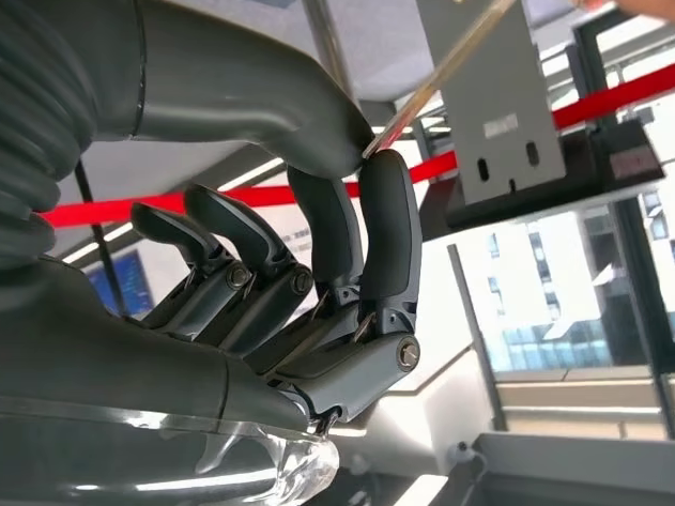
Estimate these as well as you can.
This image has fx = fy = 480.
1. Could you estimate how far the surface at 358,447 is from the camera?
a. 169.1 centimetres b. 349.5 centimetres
b. 349.5 centimetres
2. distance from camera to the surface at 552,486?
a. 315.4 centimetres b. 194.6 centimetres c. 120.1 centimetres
a. 315.4 centimetres
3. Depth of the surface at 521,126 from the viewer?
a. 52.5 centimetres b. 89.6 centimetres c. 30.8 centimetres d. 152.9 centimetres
b. 89.6 centimetres
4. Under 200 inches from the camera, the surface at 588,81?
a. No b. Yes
b. Yes
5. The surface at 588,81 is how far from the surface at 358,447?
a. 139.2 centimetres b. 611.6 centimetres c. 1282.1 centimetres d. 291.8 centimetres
d. 291.8 centimetres
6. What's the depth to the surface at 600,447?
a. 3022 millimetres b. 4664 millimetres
a. 3022 millimetres
